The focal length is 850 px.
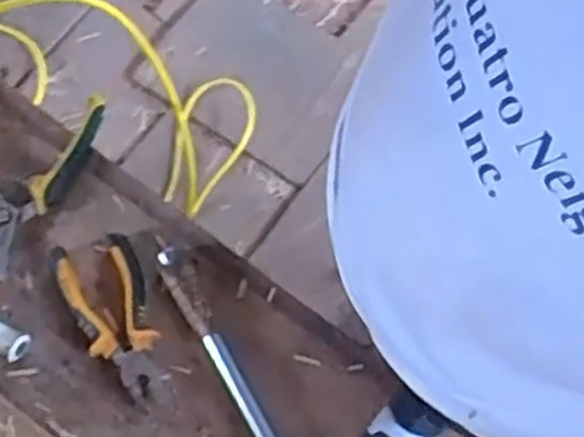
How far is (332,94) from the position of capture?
1619mm

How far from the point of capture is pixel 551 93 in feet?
0.936

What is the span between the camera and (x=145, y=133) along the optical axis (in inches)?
64.15

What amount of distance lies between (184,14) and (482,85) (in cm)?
148.4

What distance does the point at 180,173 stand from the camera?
157.7 cm

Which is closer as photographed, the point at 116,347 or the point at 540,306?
the point at 540,306

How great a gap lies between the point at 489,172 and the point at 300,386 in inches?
17.13

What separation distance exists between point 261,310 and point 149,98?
1000 millimetres

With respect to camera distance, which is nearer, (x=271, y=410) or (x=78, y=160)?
(x=271, y=410)

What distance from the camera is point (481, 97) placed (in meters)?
0.321

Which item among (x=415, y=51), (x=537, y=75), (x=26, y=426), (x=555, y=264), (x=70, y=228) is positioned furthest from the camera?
(x=70, y=228)

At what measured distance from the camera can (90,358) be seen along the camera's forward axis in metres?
0.746

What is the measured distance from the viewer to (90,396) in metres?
0.738

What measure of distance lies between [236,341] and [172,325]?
5.8 cm

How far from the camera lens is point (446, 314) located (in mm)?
437

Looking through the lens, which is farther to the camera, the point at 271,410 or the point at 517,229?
the point at 271,410

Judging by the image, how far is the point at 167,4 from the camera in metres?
1.740

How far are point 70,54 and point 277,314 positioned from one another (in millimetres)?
1103

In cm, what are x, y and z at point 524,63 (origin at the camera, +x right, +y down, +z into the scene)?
(8.0, -5.4, 29.1)

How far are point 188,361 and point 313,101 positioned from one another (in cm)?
95.2

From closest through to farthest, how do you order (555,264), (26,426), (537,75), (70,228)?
(537,75)
(555,264)
(26,426)
(70,228)

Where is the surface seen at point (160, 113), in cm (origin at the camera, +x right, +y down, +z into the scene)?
(-25.0, -20.1, 165.1)

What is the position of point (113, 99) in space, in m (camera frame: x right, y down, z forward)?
(-0.342, -0.228, 1.667)
